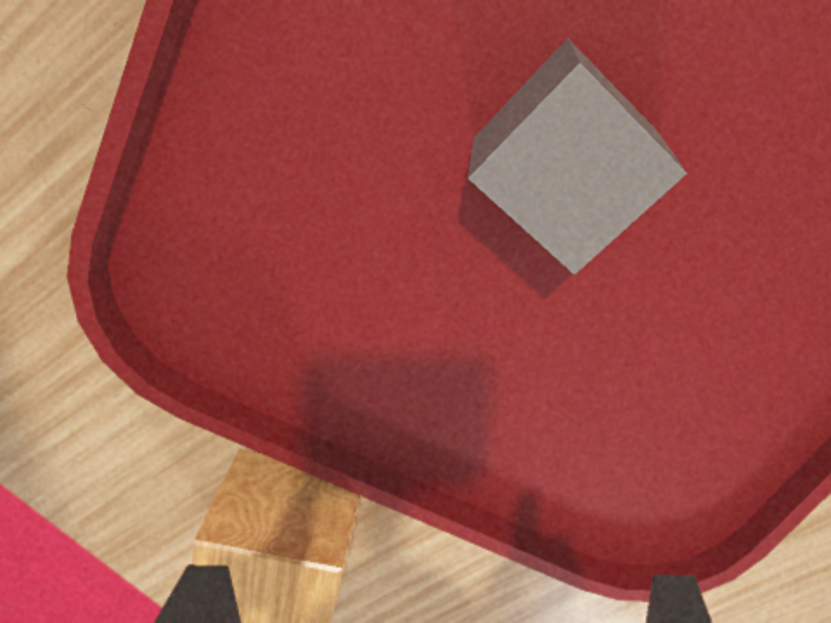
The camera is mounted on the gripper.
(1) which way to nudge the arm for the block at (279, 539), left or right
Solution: Left.
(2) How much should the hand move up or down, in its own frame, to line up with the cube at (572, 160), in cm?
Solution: 5.2 centimeters up.
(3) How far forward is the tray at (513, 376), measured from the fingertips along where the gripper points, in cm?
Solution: 13.4 centimeters.
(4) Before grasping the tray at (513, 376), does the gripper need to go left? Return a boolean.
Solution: False
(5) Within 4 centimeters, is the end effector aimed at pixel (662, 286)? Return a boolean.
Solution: False
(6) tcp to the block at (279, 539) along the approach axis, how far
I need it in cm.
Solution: 9.5 centimeters.
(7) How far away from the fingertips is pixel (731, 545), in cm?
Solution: 20.1 centimeters.
